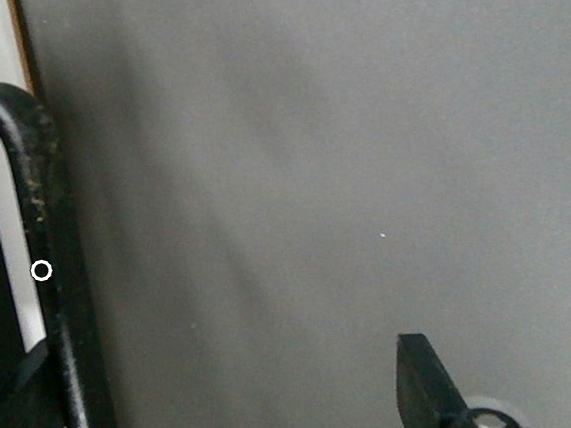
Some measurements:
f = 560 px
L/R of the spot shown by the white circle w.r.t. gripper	left
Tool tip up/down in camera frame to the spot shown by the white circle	up
